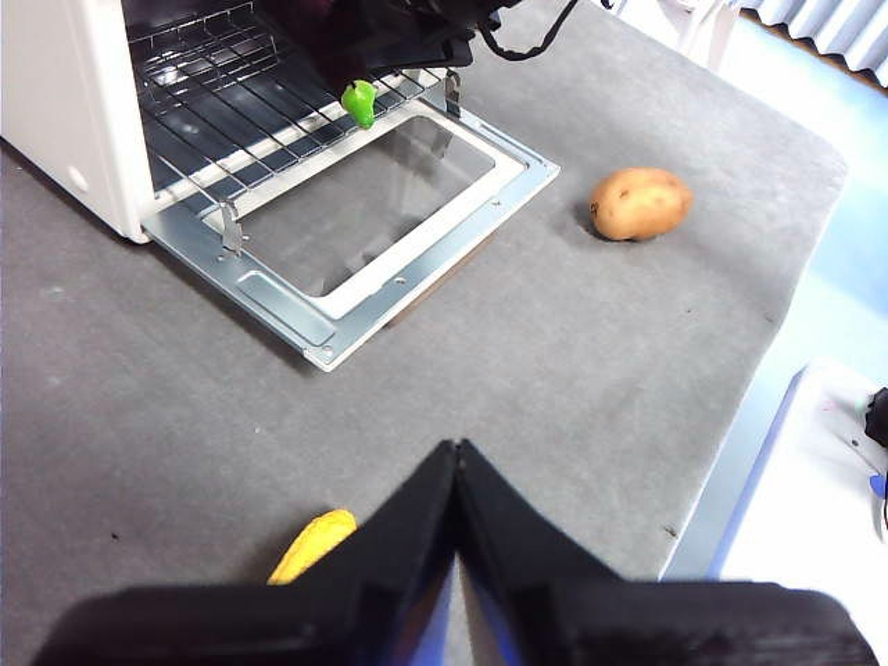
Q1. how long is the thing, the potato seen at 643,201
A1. 8.9 cm

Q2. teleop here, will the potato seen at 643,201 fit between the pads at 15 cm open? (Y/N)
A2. Y

